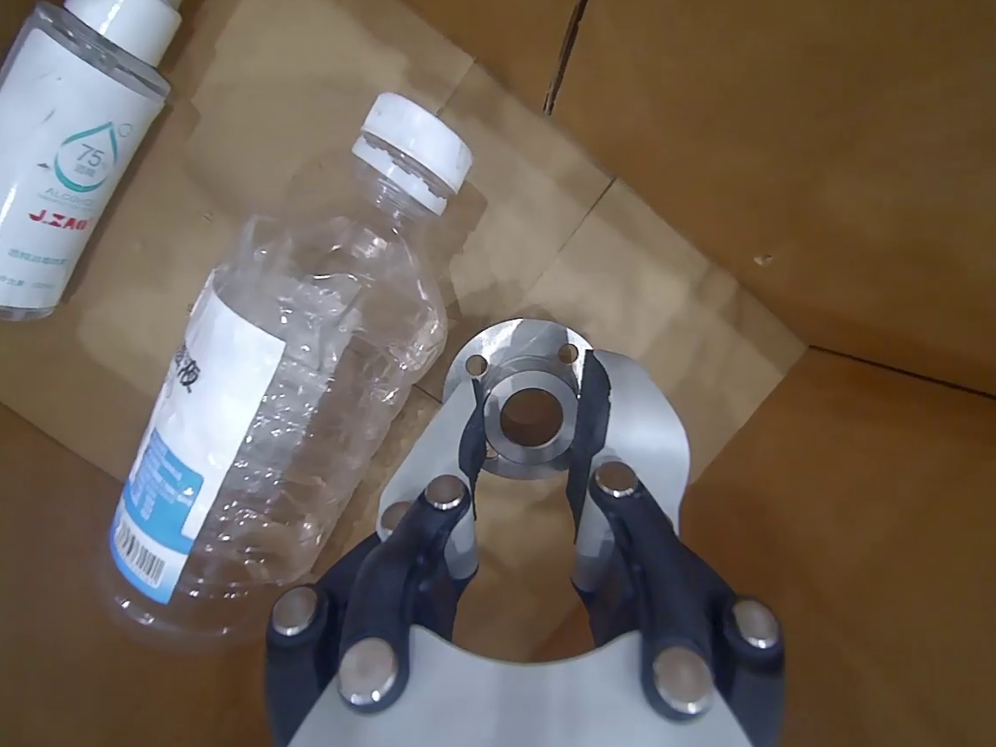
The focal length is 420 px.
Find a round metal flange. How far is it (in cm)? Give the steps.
Position in the image: (517, 355)
Edges: (497, 473), (526, 319)
Span in pixels = sqrt((526 - 497)^2 + (473 - 319)^2) = 157 px
Physical span ≈ 5.1 cm
Depth = focal length * physical span / span in pixels = 420 * 5.1 / 157 = 13.6 cm
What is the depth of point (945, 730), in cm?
7.4
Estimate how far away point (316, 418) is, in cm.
12.5
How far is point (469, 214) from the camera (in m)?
0.142
